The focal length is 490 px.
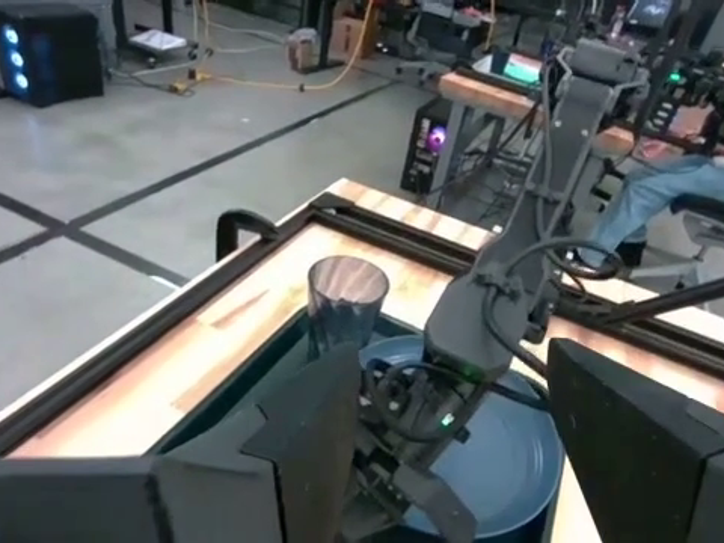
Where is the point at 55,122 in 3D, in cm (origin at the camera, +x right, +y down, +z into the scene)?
(-180.5, -87.9, 305.5)

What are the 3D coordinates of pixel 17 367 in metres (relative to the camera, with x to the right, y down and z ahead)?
(-1.045, 0.293, 1.577)

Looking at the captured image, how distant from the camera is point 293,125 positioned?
3681mm

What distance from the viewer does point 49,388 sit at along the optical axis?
0.49 m

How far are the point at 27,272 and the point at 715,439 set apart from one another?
2.29 m

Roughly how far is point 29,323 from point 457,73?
190.1 centimetres

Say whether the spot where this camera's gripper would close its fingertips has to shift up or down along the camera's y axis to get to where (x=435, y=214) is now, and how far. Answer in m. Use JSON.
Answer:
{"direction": "up", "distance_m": 0.134}

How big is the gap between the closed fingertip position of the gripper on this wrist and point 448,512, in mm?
236

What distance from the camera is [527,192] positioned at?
0.42 m

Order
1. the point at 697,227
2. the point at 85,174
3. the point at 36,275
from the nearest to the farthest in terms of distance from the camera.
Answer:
the point at 36,275, the point at 697,227, the point at 85,174

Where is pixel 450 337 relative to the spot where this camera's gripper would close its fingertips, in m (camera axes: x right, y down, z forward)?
(0.040, 0.024, 0.219)

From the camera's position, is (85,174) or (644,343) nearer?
(644,343)

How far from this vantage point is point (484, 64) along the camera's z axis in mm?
2260

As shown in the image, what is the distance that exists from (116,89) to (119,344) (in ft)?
12.22

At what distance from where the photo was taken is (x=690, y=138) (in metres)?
1.95

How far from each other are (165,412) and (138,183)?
2.39m

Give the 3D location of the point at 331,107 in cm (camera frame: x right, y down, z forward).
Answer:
(-24.9, -138.0, 416.9)

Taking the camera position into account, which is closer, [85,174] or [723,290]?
[723,290]

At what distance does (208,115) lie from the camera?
357.1 cm

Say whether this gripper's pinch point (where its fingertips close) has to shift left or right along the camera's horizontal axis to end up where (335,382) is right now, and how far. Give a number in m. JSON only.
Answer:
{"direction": "left", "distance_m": 0.025}

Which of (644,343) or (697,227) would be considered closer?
(644,343)

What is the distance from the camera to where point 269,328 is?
638 mm

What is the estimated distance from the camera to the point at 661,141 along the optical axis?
2.02m

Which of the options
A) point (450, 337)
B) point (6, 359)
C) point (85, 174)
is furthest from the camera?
point (85, 174)

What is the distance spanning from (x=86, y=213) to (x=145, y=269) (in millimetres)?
523

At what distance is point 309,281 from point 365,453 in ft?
0.79

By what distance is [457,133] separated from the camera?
2386 millimetres
